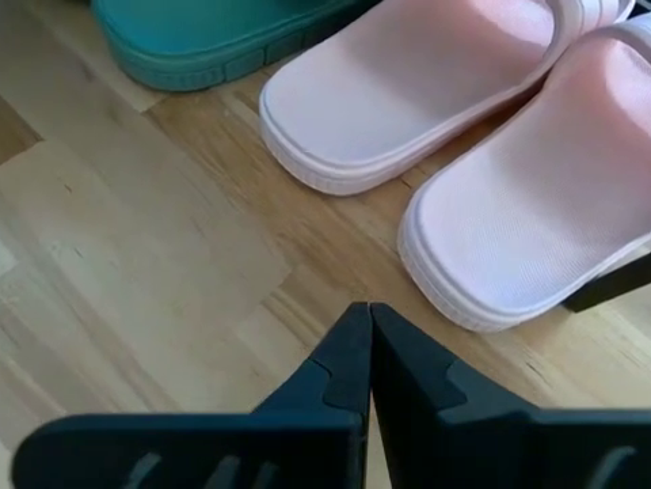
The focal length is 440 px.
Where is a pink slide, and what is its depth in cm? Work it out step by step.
Pixel: (627, 147)
Endpoints: (538, 95), (640, 245)
Size in pixels = √((640 − 538)² + (245 − 95)²) = 181 px
True size ≈ 8.9 cm
Distance = focal length × true size ÷ size in pixels = 440 × 8.9 ÷ 181 = 21.6 cm
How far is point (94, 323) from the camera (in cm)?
18.9
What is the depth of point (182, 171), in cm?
22.2
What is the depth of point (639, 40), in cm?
19.8
